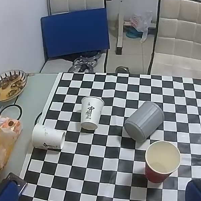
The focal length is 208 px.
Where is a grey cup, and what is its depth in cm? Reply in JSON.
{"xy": [144, 121], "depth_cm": 57.4}
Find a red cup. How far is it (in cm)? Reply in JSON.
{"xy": [162, 161], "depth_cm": 48.1}
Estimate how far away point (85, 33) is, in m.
1.299
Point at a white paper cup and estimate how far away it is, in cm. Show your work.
Position in the image: (47, 136)
Edges: (31, 133), (63, 142)
Apparent span = √((63 − 31)² + (142 − 133)²) = 33 px
Actual span ≈ 9.6 cm
Distance from the camera = focal length × actual span / apparent span = 208 × 9.6 / 33 = 60.5 cm
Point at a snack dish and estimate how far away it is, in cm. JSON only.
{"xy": [9, 85], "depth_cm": 79.5}
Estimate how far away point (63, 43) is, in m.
1.323
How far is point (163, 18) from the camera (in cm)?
117.4
